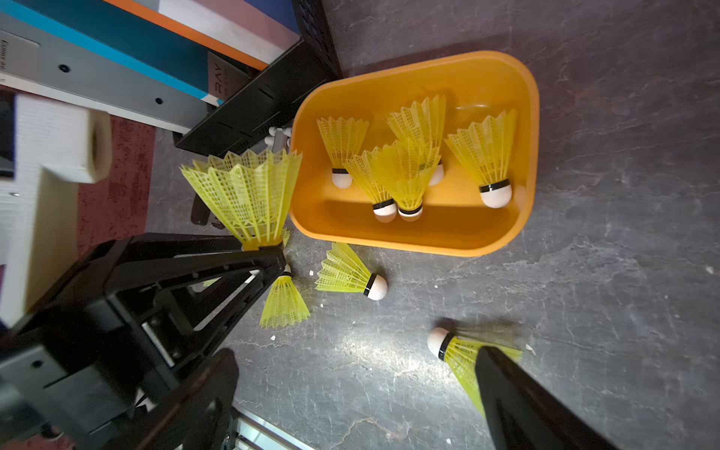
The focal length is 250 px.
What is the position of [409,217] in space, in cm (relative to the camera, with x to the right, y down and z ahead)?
(5.9, -0.3, 27.4)

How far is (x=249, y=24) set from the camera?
0.881 feet

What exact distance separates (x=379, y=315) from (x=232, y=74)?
366 millimetres

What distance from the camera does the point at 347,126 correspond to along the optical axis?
287mm

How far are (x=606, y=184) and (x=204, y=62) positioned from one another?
458 millimetres

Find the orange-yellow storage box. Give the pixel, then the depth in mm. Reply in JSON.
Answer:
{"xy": [408, 243], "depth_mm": 236}

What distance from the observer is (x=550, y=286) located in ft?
0.774

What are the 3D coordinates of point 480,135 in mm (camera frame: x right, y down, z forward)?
(110, -68, 220)

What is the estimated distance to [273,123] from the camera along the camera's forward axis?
388mm

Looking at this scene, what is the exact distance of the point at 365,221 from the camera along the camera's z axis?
0.322m

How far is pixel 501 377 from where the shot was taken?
80 mm

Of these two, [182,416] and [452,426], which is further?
[452,426]

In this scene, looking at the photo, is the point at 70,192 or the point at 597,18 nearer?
the point at 70,192

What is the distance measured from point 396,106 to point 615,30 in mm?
203

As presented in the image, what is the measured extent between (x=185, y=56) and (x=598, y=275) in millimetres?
486

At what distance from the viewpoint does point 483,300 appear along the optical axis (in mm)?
260

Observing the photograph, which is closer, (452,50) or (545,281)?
(545,281)

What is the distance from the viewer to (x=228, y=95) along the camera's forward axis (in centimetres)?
34.8
